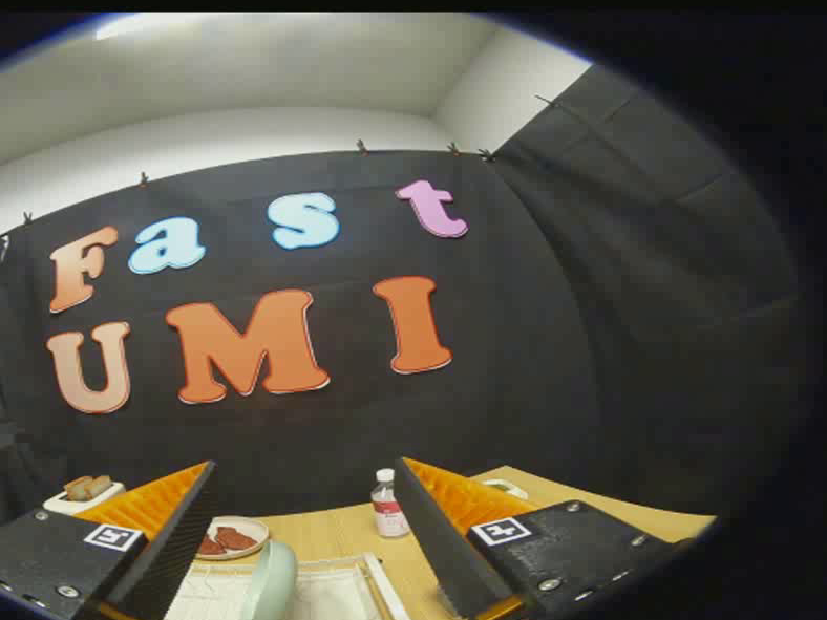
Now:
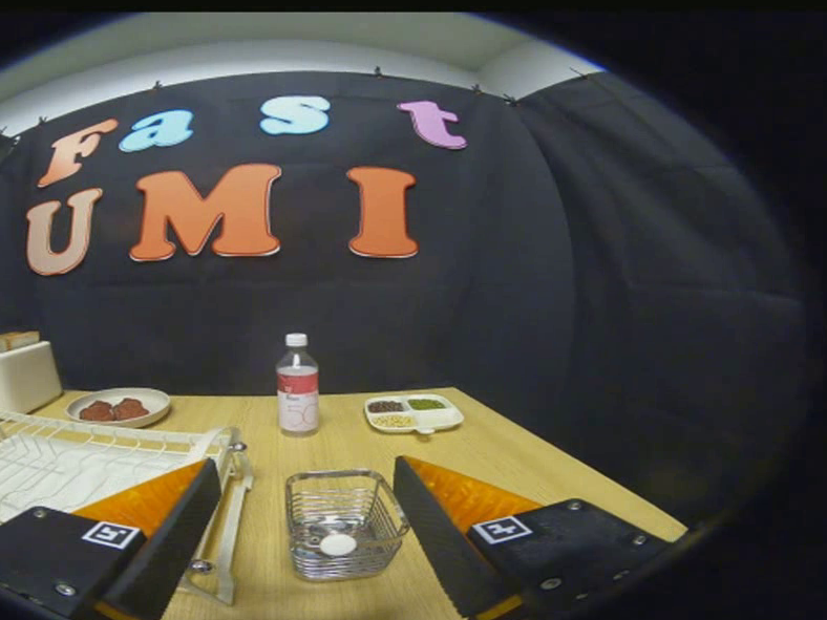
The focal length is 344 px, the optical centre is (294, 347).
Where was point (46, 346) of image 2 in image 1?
[121, 488]
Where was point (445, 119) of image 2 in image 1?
[441, 200]
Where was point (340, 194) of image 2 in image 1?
[371, 313]
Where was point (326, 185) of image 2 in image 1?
[357, 304]
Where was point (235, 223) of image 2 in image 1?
[281, 359]
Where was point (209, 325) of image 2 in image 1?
[274, 457]
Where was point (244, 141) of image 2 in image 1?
[260, 257]
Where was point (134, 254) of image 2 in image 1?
[184, 396]
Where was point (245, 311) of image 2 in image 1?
[306, 440]
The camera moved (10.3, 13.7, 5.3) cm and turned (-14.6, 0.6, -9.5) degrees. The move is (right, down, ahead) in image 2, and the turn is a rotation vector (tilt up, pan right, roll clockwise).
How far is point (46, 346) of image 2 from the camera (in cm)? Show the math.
Same point in image 1: (121, 488)
Lens distortion: too large to triangulate
Depth by eye ≈ 60.3 cm
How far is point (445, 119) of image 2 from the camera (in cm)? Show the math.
Same point in image 1: (441, 200)
Lens distortion: too large to triangulate
Depth by eye ≈ 69.3 cm
